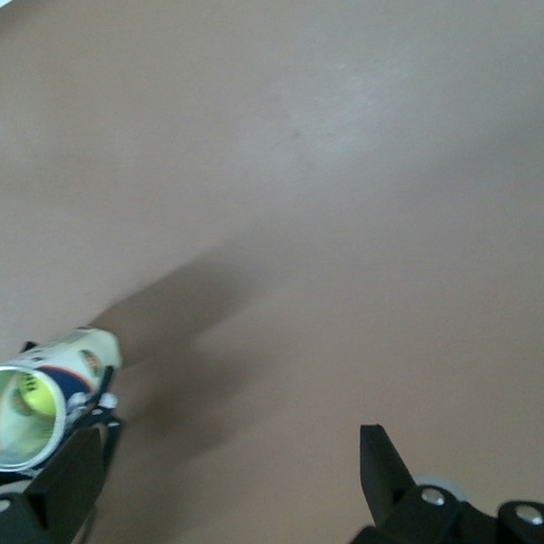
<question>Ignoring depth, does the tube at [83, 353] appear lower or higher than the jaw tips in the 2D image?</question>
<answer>Higher.</answer>
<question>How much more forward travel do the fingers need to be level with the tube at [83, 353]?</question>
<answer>About 23.3 cm.</answer>
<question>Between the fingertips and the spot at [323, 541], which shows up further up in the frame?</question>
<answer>The fingertips.</answer>
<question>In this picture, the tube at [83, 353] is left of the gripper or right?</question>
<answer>Left.</answer>
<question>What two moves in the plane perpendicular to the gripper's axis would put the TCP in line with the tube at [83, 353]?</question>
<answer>Left: 14.9 cm / down: 3.9 cm.</answer>
